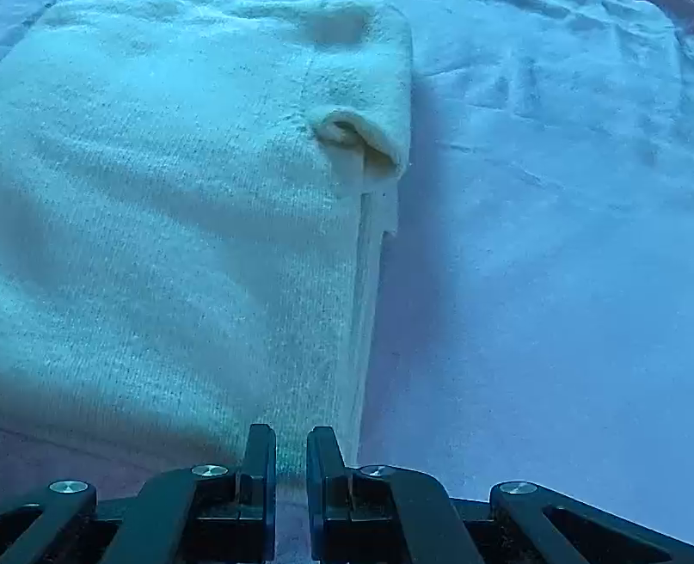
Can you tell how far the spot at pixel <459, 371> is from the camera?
roughly 206 mm

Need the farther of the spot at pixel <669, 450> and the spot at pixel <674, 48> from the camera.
the spot at pixel <674, 48>

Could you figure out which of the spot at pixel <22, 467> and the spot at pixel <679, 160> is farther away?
the spot at pixel <679, 160>

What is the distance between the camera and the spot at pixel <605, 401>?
roughly 207 mm

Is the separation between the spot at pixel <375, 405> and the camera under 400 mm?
yes

